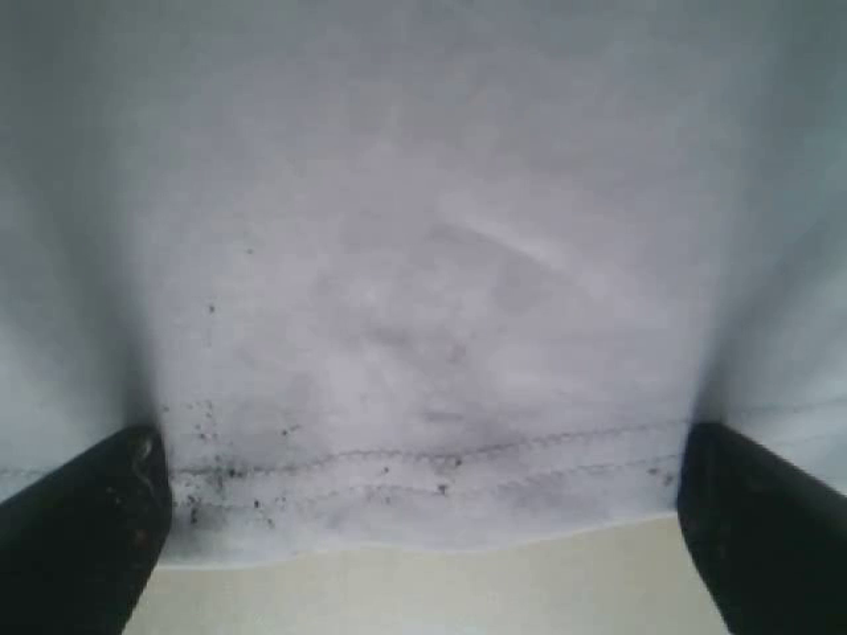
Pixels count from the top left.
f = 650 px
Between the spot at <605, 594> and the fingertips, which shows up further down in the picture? The spot at <605, 594>.
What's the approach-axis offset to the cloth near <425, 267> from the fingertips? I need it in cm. Approximately 0.7 cm.
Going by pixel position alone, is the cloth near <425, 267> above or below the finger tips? Above.
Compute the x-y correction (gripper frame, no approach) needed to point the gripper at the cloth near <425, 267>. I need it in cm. 0.1 cm to the left; 3.8 cm up.
